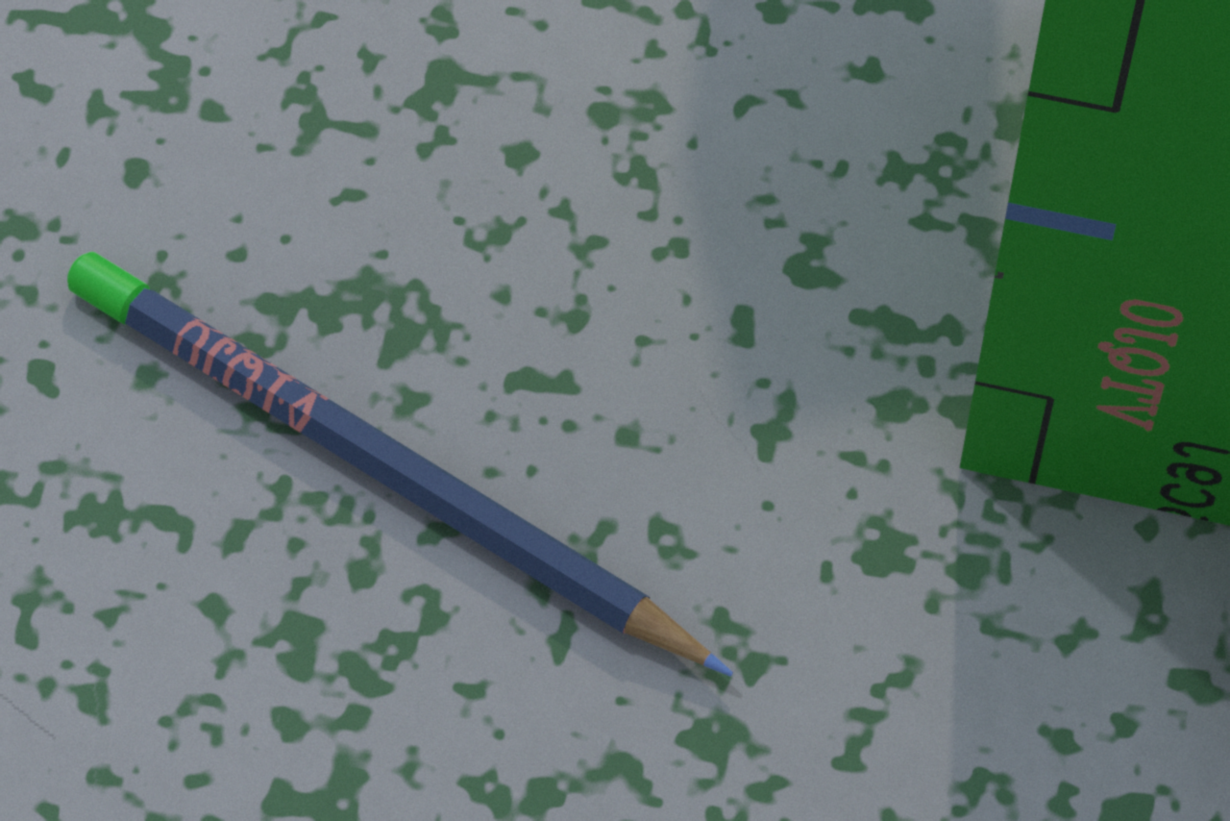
Query: Could you estimate how much farther the pencil near (382, 458) is from the camera than the surface at (1221, 24)? Use a full sentence.
Result: The range offset of the pencil near (382, 458) beyond the surface at (1221, 24) is 10.7 centimeters.
Query: Could you estimate how much farther the surface at (982, 245) is from the camera than the surface at (1127, 37)? Use a full sentence.
Result: The range offset of the surface at (982, 245) beyond the surface at (1127, 37) is 12.9 centimeters.
Query: Could you estimate how much farther the surface at (235, 169) is from the camera than the surface at (1124, 273)? Use a full sentence.
Result: The range offset of the surface at (235, 169) beyond the surface at (1124, 273) is 9.1 centimeters.
Query: Determine whether the surface at (261, 364) is positioned at a distance of less than 32 centimeters from the camera. Reply YES or NO.
Result: NO
